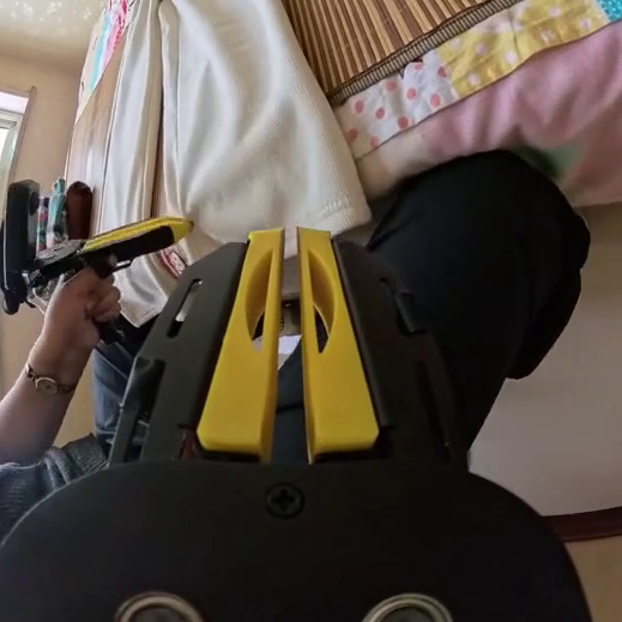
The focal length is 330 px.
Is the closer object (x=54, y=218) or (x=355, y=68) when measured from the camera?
(x=355, y=68)

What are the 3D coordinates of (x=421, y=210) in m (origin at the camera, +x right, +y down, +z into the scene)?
(0.077, -0.066, 0.216)

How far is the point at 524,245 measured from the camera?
0.191 meters

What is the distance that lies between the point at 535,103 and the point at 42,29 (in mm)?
2433

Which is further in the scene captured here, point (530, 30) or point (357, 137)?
point (357, 137)

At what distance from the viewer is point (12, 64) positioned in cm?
114.9

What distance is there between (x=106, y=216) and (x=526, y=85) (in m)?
0.685

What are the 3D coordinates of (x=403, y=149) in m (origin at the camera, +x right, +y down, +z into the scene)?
(0.068, -0.112, 0.214)

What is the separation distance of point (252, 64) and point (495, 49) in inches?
9.29

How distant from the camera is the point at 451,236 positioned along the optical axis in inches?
7.83

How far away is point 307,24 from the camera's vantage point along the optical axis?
24.2 centimetres

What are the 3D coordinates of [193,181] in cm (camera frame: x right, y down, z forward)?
(-12.8, -13.8, 32.9)

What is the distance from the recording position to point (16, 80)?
3.933 feet

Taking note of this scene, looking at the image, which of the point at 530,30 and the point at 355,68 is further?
the point at 355,68

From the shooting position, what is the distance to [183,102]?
0.341 metres

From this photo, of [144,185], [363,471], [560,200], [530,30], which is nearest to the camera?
[363,471]

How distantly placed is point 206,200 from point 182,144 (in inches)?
3.63

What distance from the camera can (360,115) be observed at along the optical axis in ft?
0.721

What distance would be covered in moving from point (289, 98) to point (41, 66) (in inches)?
94.72

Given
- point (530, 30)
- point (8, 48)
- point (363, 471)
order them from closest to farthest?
1. point (363, 471)
2. point (530, 30)
3. point (8, 48)

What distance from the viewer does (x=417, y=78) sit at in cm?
18.7

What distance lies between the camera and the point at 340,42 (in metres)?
0.221

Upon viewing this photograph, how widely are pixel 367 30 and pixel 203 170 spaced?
21.3 centimetres
